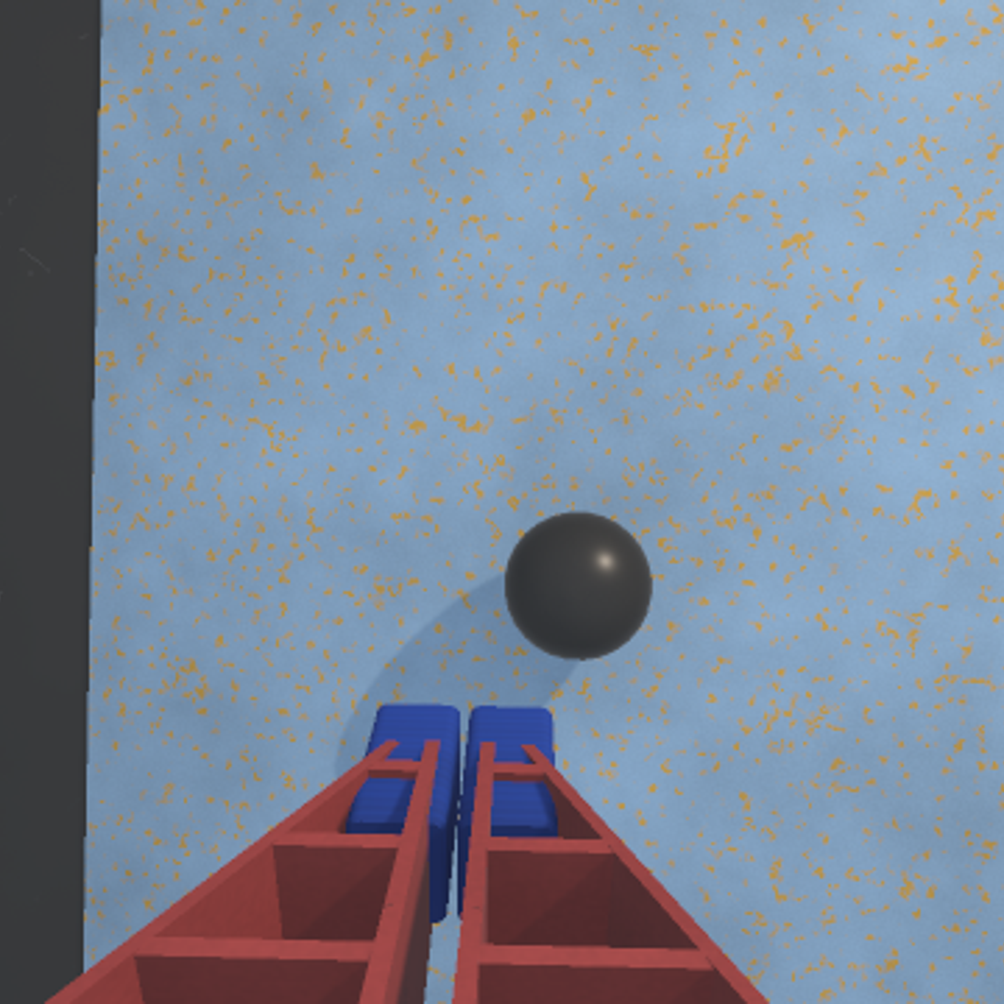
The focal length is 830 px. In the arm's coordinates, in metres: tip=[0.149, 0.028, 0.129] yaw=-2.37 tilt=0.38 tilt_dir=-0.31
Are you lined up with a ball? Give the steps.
Ball: at (578, 587)
Going straight down, the gripper lands at: (578, 601)
Gap right in the image ≈ -0.001 m
Gap up in the image ≈ 0.004 m
Image right, in the arm's axes = (cos(yaw), sin(yaw)) = (cos(-2.37), sin(-2.37)) = (-0.717, -0.697)
Image up, in the arm's axes = (-sin(yaw), cos(yaw)) = (0.697, -0.717)
Move = gap right × image right + gap up × image up = -0.001 × (-0.717, -0.697) + 0.004 × (0.697, -0.717) = (0.004, -0.002) m
Goal = tip + move = (0.149, 0.028) + (0.004, -0.002) = (0.153, 0.026) m
Distance to move = √(0.004² + (-0.002)²) = 0.004 m
Lined up (within 0.02 m)? 0.004 < 0.02, so yes
